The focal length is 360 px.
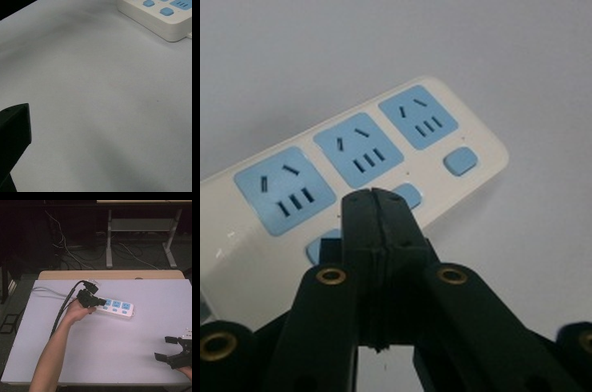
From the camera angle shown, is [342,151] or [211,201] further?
[342,151]

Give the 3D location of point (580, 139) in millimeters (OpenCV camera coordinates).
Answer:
(126, -39, 271)

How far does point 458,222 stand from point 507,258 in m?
0.033

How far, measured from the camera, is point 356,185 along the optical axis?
0.162 m

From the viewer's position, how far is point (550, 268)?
8.42 inches

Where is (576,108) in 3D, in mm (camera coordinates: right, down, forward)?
(131, -65, 286)

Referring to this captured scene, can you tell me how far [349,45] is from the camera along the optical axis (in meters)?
0.242

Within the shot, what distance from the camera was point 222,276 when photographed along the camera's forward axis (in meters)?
0.126

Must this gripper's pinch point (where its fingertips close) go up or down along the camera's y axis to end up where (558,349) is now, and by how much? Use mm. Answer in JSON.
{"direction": "down", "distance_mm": 18}

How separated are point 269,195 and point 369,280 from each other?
0.277ft

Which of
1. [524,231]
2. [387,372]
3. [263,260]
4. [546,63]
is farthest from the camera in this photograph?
[546,63]

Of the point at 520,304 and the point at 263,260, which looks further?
the point at 520,304

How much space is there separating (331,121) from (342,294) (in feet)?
0.409

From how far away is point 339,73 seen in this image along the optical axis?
228 millimetres

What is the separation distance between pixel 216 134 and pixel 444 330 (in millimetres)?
167

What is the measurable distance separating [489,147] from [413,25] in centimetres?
13.1

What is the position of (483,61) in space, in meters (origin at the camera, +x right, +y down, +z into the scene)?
(0.063, -0.101, 0.278)

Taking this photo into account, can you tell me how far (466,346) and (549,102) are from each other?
260 millimetres

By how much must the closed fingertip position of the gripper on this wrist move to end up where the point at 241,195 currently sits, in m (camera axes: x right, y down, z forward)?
(-0.056, -0.008, 0.028)

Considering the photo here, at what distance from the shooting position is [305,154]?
0.161 metres

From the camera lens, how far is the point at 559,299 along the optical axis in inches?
8.15

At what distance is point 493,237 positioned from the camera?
0.210 meters

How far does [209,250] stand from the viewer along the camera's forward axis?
0.420 ft

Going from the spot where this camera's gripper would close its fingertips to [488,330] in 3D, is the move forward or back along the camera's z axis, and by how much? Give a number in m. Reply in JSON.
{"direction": "back", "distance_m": 0.053}

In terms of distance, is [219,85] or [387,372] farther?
[219,85]

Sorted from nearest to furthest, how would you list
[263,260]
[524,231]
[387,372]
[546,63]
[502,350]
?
1. [502,350]
2. [263,260]
3. [387,372]
4. [524,231]
5. [546,63]

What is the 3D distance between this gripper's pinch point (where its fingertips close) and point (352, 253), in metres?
0.036
